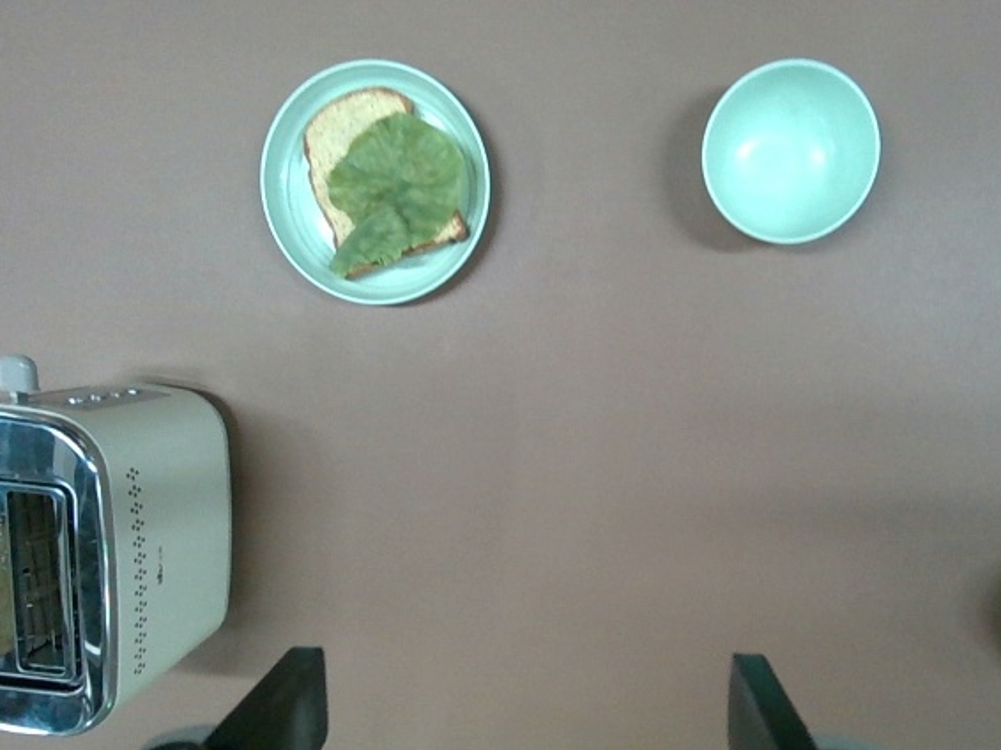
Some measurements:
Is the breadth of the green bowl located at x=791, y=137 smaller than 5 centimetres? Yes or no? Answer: no
